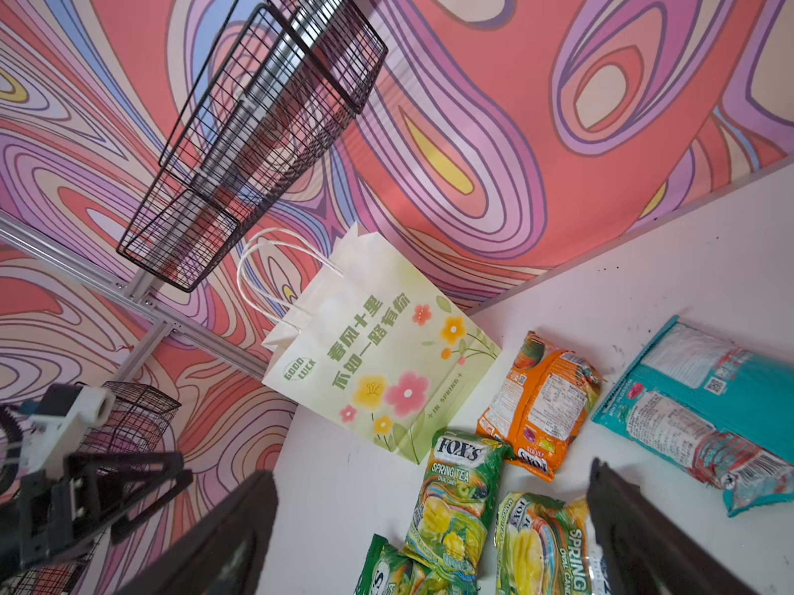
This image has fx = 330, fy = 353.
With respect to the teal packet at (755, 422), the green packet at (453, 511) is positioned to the left in the frame.
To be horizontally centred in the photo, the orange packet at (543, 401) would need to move left.
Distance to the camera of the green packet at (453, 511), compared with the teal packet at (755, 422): farther.
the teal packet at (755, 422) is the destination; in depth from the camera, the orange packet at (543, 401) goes closer
